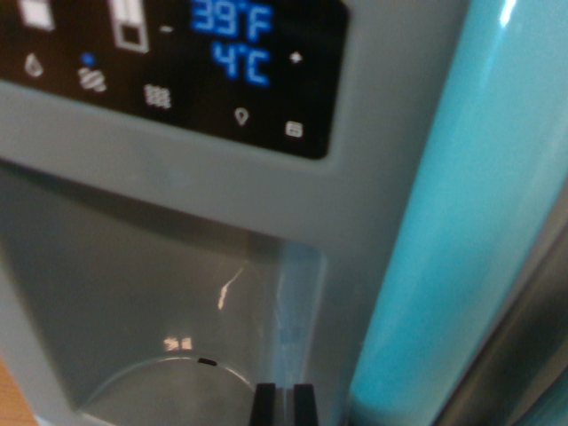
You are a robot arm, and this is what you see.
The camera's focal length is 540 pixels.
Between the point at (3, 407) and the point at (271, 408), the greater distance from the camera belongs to the point at (3, 407).
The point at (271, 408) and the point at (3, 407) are 0.41 m apart.
